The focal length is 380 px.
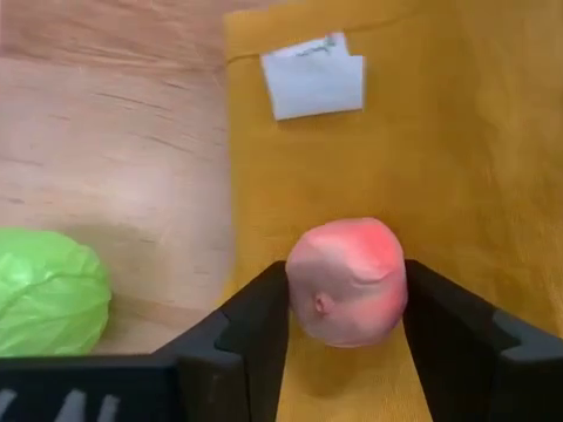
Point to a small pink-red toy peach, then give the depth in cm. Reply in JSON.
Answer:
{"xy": [347, 281], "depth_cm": 8.6}

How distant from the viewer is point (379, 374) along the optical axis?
104 mm

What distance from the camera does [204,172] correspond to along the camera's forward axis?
0.134 meters

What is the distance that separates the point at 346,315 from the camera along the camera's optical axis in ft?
0.282

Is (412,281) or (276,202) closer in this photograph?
(412,281)

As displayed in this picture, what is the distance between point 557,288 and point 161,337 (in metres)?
0.125

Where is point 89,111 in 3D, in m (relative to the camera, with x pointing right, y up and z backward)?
(-0.069, 0.036, -0.143)

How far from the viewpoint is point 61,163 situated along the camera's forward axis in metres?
0.146

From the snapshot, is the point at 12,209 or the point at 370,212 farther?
the point at 12,209

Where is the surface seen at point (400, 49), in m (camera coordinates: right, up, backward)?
(0.032, 0.043, -0.099)

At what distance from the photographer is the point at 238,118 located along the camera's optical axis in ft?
0.382

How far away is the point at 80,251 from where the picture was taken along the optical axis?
0.125 m

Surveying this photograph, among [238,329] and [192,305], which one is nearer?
[238,329]

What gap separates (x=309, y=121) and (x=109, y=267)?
3.57 inches

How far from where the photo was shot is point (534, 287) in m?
0.089

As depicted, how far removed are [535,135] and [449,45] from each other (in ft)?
0.102

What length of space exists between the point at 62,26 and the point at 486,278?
6.50 inches

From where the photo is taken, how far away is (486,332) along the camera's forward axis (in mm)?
62
